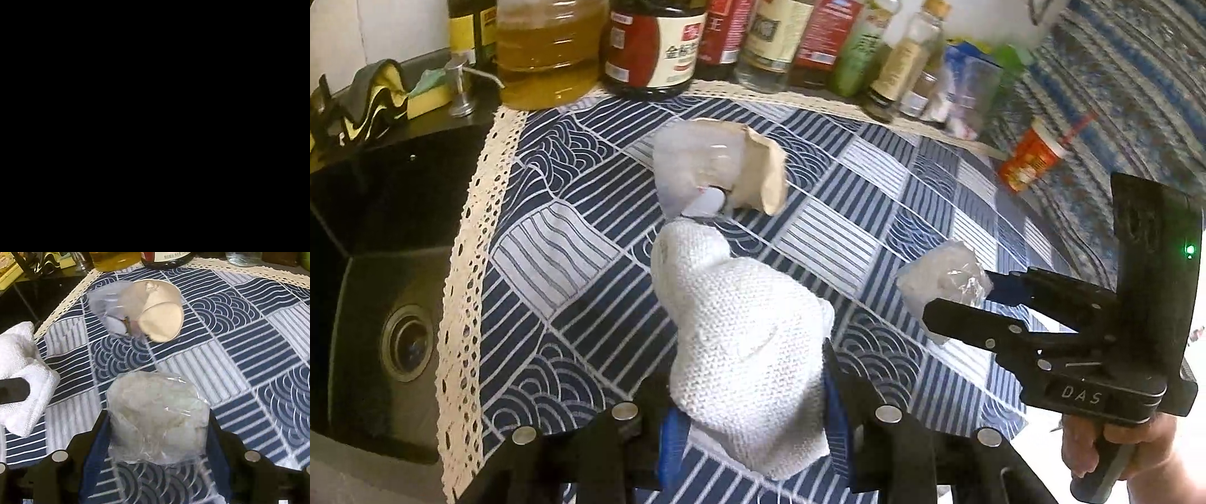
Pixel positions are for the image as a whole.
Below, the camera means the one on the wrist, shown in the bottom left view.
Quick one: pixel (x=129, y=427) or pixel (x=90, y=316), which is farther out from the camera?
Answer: pixel (x=90, y=316)
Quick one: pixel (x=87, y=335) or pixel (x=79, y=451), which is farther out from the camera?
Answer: pixel (x=87, y=335)
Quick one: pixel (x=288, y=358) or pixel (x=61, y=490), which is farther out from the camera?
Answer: pixel (x=288, y=358)
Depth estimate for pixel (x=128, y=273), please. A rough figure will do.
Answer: 36 cm
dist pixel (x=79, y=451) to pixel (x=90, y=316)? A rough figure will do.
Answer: 27 cm
